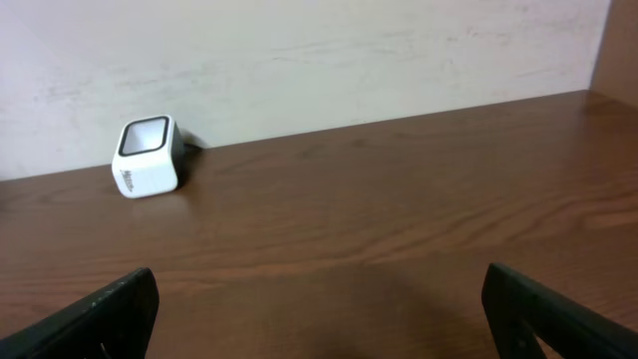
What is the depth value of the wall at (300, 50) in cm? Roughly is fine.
53 cm.
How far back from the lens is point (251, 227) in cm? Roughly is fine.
39 cm.
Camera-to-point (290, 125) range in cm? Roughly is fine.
59 cm.
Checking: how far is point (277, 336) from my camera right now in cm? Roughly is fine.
26 cm.
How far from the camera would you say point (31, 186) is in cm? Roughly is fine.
58 cm.
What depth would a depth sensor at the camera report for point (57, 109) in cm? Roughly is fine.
56 cm.
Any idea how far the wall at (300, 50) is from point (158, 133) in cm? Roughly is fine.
26 cm.
